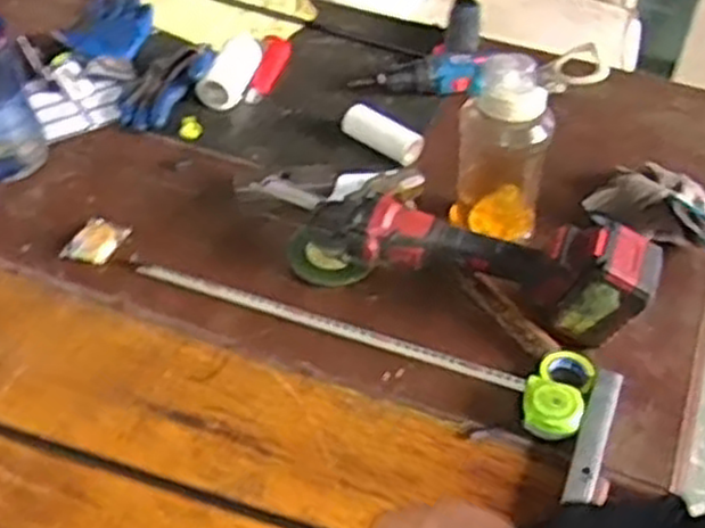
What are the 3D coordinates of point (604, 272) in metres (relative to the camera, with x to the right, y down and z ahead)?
(0.249, 0.008, 0.869)

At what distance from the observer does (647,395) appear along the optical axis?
35.24 inches

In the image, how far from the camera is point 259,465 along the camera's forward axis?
85.3 cm

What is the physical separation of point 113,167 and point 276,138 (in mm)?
219

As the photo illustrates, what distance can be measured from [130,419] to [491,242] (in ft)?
1.33

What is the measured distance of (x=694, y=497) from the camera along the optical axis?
1.68 m

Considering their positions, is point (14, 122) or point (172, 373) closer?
point (172, 373)

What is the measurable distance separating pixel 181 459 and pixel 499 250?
0.38m

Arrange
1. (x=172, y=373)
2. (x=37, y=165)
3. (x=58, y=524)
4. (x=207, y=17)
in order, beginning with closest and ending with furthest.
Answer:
(x=58, y=524) → (x=172, y=373) → (x=37, y=165) → (x=207, y=17)

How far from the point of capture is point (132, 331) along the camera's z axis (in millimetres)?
953

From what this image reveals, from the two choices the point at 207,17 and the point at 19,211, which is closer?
the point at 19,211

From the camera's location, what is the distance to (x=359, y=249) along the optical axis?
968 millimetres

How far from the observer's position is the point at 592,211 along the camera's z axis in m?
1.05

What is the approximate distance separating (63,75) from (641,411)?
2.970ft

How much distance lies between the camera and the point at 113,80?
1.26 m

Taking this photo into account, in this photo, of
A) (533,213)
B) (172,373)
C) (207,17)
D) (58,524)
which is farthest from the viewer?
(207,17)

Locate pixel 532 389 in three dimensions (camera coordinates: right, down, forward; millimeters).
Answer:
(177, 124, 870)

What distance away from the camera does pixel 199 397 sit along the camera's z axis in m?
0.91

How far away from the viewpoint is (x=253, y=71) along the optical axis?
125.6 centimetres

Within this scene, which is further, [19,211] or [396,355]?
[19,211]

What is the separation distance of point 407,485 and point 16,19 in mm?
1005

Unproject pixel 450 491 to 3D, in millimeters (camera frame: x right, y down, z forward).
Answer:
(92, 213, 834)

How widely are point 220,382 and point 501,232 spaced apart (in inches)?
13.86
